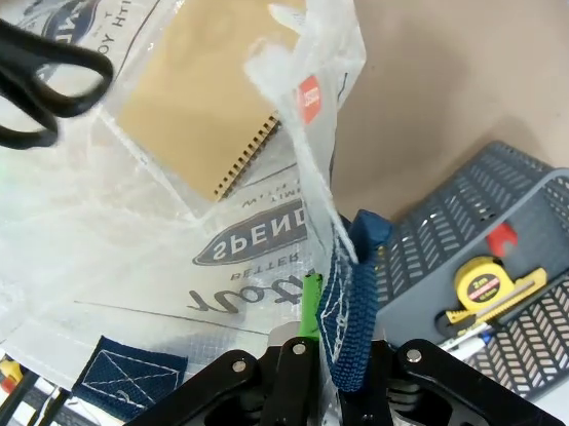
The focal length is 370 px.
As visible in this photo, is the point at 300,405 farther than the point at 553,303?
No

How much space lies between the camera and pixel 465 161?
0.34 m

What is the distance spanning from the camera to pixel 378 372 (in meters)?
0.09

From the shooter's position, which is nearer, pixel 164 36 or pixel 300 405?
pixel 300 405

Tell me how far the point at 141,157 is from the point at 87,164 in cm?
7.5

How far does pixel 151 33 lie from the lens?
1.074ft

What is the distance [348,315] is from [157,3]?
35.5cm

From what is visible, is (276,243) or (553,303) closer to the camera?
(276,243)

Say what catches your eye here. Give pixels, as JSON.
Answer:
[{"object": "brown card-covered spiral-bound notebook", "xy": [200, 95]}]

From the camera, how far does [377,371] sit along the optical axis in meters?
0.09

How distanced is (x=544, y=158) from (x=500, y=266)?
128 mm

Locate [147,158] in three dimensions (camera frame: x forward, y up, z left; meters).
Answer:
(0.379, 0.059, 0.148)

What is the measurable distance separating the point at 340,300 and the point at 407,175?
285 millimetres

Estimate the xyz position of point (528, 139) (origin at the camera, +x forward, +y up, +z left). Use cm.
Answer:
(31.8, 7.7, -25.1)

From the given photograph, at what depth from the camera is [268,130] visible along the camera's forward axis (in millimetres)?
348

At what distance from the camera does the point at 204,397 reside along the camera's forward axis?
0.281 ft

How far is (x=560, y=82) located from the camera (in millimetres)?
288

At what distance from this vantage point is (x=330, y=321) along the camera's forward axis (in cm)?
10.2
